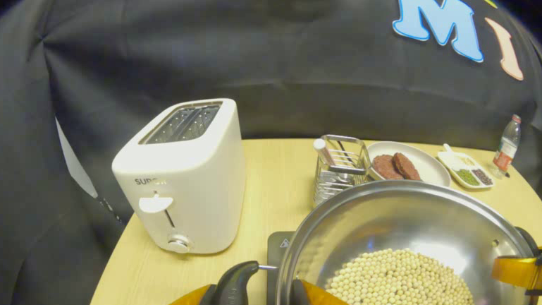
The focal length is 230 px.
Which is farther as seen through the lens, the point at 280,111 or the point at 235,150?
the point at 280,111

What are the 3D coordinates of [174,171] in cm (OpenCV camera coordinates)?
(-9.0, 1.8, 19.6)

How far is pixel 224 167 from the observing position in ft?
0.82

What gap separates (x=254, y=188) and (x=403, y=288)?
32.1cm

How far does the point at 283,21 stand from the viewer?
0.44 m

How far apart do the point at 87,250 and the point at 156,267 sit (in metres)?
0.47

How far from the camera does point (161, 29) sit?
40.7 cm

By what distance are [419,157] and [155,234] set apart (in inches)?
23.97

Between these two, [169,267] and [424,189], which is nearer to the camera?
[424,189]

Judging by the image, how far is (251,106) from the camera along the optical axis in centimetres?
55.4

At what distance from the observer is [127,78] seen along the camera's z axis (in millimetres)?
454

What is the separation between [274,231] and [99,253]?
0.62 m

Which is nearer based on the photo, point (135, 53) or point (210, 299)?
point (210, 299)

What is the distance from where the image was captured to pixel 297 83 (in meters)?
0.53

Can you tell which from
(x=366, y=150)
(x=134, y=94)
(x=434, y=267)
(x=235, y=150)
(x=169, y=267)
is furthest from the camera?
(x=134, y=94)

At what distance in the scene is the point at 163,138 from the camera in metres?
0.26

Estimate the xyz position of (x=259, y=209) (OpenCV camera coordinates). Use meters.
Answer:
(-0.019, 0.107, 0.364)

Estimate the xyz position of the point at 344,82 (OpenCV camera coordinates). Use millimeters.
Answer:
(187, -206, 532)

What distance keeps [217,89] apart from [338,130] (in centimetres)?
33.8

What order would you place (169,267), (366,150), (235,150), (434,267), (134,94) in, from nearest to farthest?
1. (434,267)
2. (169,267)
3. (235,150)
4. (366,150)
5. (134,94)

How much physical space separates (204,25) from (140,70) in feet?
0.63

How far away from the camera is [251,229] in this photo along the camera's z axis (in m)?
0.32

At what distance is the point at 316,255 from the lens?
0.18 metres
